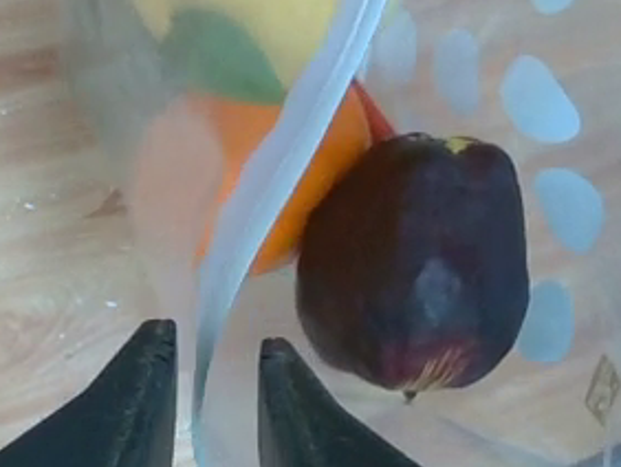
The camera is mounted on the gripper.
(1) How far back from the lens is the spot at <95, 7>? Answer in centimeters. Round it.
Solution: I'd say 36 centimeters.
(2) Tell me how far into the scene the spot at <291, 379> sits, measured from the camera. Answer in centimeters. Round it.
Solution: Close to 12 centimeters.
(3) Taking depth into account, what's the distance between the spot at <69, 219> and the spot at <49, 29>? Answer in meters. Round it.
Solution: Approximately 0.08 meters.
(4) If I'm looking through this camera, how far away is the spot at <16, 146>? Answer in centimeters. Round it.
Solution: Estimated at 35 centimeters.
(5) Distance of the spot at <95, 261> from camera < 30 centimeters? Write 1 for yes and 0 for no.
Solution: 0
